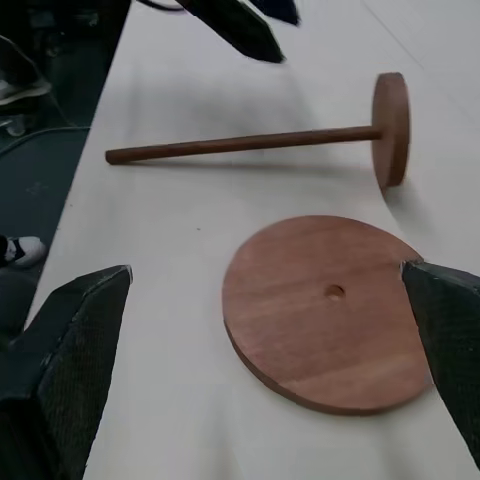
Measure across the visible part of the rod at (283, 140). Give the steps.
Real span ≈ 22.7 cm
Opposite edges: (106, 157), (380, 131)
Span in the image = √((380 - 106)² + (157 - 131)²) = 275 px
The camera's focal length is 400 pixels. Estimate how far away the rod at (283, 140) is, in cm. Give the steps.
Distance from the camera = focal length × real span / span in the image = 400 × 22.7 / 275 = 33.0 cm
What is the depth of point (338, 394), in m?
0.20
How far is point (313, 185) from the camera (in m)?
0.32
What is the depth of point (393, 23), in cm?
56.8
